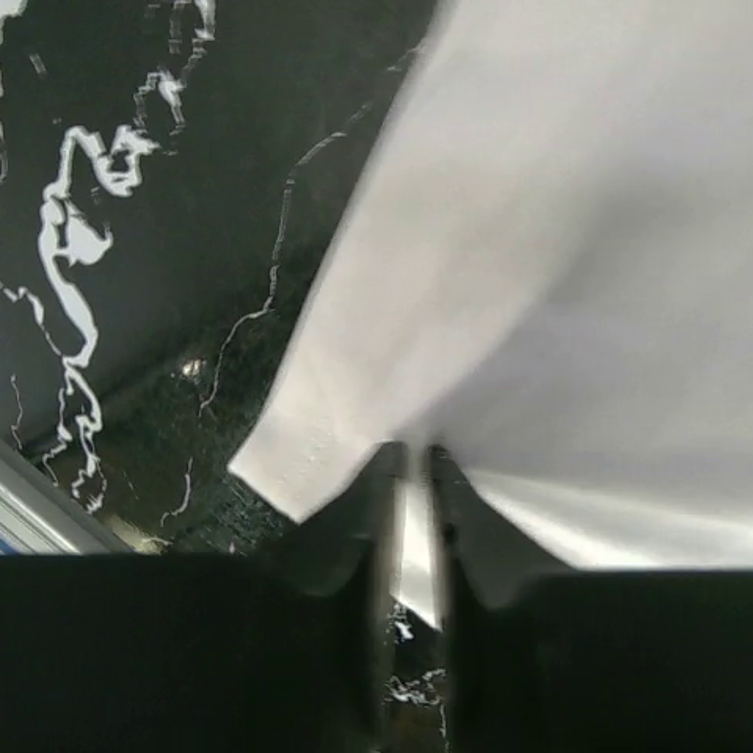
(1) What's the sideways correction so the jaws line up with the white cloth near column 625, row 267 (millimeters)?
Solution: 37 mm to the right to line up with the white cloth near column 625, row 267.
